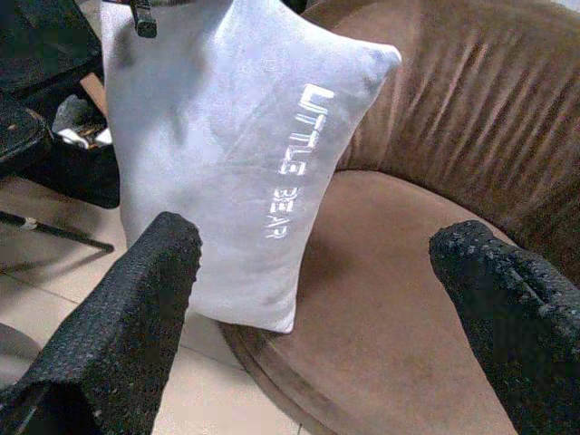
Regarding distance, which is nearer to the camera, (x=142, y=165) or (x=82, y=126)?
(x=142, y=165)

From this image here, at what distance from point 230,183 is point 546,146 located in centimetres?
64.5

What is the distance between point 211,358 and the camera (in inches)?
34.85

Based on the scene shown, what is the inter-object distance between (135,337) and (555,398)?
7.4cm

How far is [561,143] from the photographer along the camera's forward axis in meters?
0.685

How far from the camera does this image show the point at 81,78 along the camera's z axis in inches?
49.77

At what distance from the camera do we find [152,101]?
33.9 cm

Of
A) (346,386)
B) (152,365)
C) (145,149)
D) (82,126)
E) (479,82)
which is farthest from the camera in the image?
(82,126)

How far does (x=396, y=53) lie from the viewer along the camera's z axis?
0.303 metres

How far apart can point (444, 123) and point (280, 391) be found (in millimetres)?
619

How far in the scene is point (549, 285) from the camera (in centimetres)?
6.8

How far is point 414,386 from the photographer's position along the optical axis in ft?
1.735

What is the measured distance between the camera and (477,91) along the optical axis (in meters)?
0.718

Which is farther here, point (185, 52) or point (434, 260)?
point (185, 52)

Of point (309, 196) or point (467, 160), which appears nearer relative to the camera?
point (309, 196)

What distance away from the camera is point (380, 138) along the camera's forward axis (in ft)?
2.600

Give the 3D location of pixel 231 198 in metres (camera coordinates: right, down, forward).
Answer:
(-0.058, -0.016, 0.372)

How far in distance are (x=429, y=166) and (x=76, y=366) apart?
83.1 centimetres

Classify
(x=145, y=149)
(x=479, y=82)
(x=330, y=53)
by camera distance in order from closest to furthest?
(x=330, y=53) < (x=145, y=149) < (x=479, y=82)

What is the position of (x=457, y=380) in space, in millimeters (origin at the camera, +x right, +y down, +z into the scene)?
(245, 242, 537)

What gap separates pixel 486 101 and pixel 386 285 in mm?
417

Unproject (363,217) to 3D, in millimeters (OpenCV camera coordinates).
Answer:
(146, 7, 721)

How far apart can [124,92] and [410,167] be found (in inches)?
25.30
